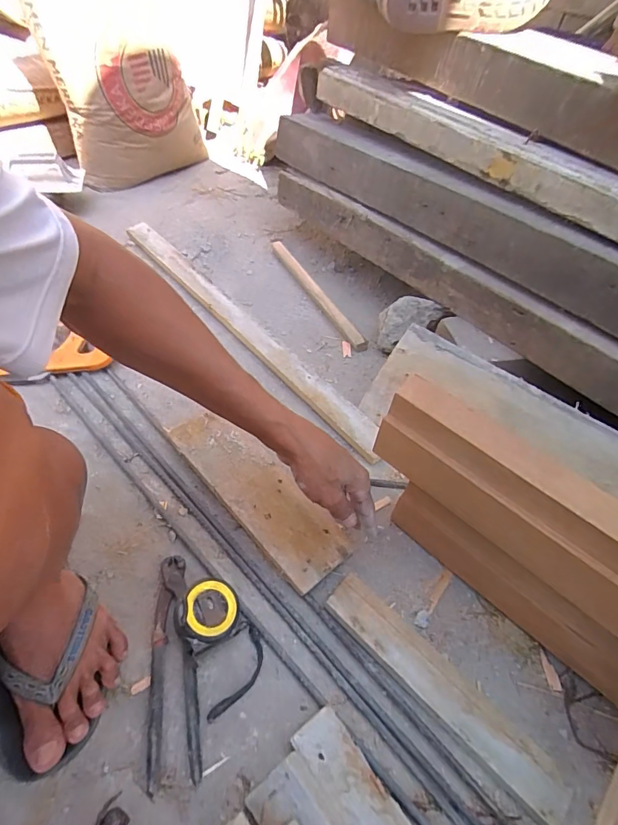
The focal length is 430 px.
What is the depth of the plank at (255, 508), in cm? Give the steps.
Edges: (195, 416), (332, 570)
Actual span ≈ 28.8 cm
Apparent span = √((332 - 195)² + (570 - 416)²) = 206 px
Depth = focal length × actual span / apparent span = 430 × 28.8 / 206 = 60.1 cm
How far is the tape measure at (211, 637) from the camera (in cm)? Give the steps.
Edges: (199, 581), (238, 701)
Actual span ≈ 14.0 cm
Apparent span = √((238 - 199)² + (701 - 581)²) = 126 px
Depth = focal length × actual span / apparent span = 430 × 14.0 / 126 = 47.8 cm
